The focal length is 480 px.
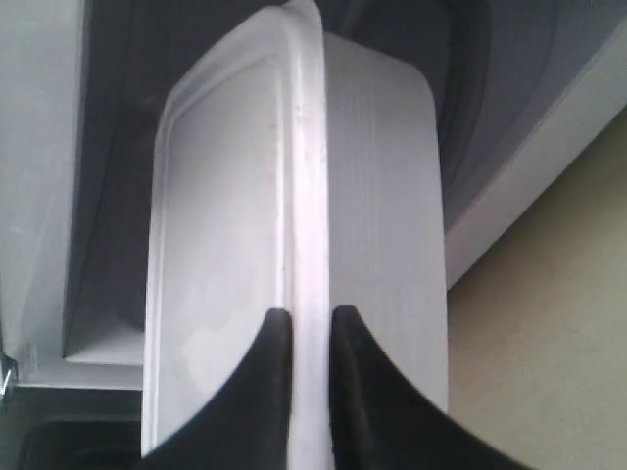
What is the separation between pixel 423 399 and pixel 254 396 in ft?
0.089

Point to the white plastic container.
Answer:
[226, 246]

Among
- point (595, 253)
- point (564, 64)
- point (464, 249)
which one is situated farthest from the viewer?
point (464, 249)

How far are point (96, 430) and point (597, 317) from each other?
27.1cm

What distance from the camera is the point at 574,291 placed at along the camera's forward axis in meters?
0.235

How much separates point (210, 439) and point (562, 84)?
0.195 metres

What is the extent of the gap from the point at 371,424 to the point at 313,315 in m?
0.039

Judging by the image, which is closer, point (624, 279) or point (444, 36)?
point (624, 279)

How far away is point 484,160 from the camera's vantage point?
235mm

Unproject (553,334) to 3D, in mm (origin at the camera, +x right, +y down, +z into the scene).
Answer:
(120, 60, 243)

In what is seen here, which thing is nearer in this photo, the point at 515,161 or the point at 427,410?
the point at 427,410

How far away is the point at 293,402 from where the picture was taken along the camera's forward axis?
103mm

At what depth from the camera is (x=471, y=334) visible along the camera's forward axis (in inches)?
11.70

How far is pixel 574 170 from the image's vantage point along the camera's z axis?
0.810 feet

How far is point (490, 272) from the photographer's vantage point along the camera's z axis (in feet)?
0.953

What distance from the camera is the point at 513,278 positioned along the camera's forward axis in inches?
10.73

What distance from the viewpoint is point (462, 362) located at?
0.986ft

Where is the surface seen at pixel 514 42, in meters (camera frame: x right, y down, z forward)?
(0.097, -0.082, 0.233)
